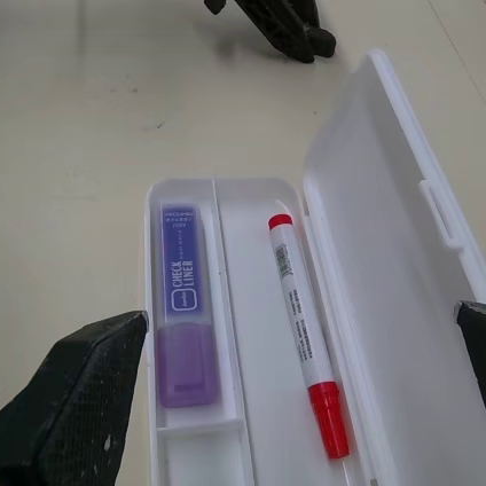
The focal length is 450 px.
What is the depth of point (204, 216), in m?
0.266
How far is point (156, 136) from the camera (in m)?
0.298
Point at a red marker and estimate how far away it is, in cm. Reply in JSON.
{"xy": [292, 269], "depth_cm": 24.8}
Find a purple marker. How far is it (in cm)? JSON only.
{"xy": [186, 335], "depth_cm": 20.4}
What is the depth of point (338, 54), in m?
0.369
